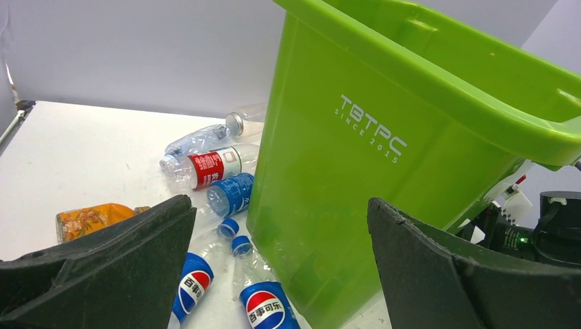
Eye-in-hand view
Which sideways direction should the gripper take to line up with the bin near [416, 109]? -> right
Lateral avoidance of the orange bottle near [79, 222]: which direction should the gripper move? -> right
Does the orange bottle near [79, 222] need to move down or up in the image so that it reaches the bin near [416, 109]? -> up
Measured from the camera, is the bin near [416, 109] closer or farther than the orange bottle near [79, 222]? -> closer
